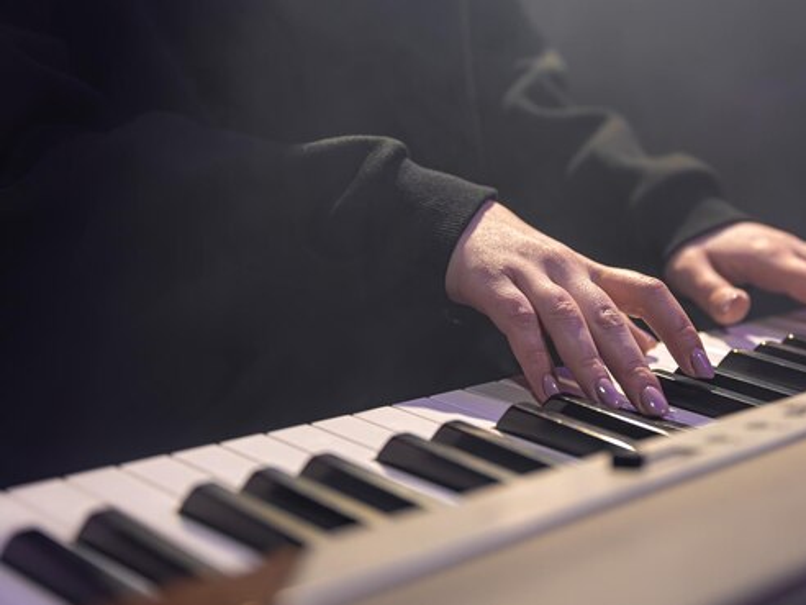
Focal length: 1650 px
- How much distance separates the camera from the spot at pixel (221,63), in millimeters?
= 1113
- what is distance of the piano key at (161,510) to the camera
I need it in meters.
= 0.715
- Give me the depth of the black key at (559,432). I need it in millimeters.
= 813
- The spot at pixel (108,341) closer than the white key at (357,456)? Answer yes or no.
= No.
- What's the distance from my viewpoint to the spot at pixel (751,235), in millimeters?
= 1198
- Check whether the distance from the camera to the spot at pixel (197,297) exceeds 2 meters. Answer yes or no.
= No.
